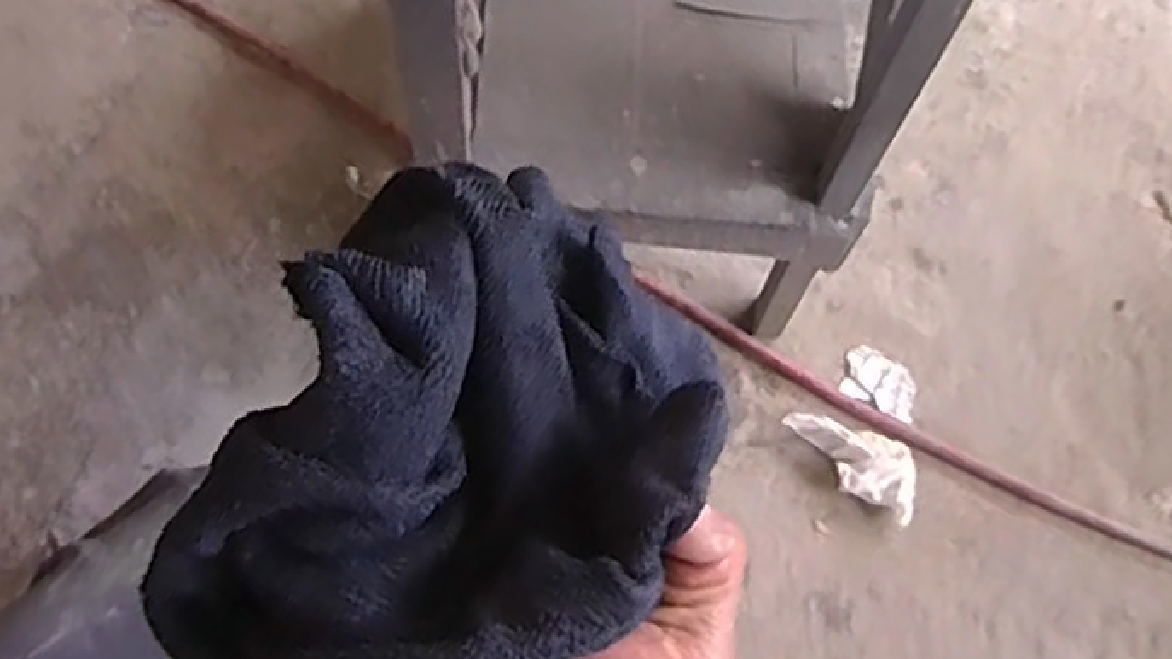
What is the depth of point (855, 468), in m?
0.867
